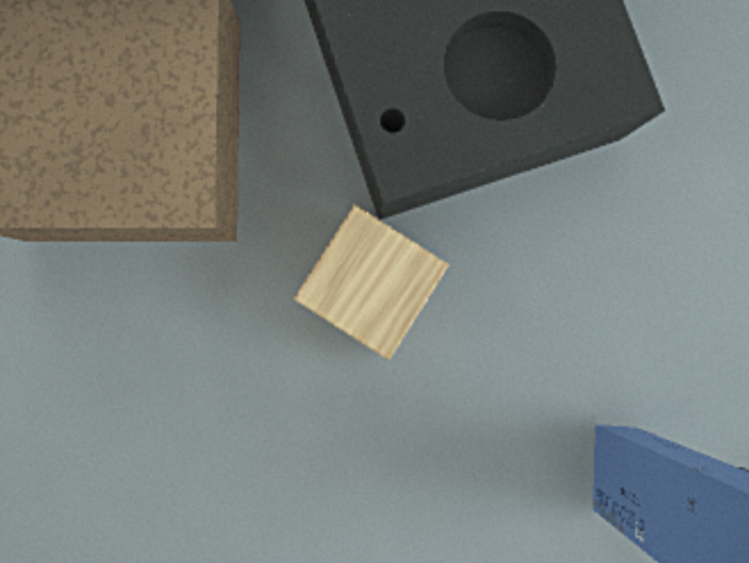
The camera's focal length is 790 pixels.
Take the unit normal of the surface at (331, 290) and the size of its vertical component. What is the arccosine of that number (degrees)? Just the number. 0
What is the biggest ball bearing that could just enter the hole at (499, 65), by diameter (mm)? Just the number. 47
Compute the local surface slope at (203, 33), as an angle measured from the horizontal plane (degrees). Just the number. 0
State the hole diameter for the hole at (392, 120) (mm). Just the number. 11
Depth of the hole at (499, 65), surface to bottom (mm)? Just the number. 19
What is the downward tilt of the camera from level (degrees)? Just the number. 87
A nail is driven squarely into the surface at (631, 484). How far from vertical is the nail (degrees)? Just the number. 90
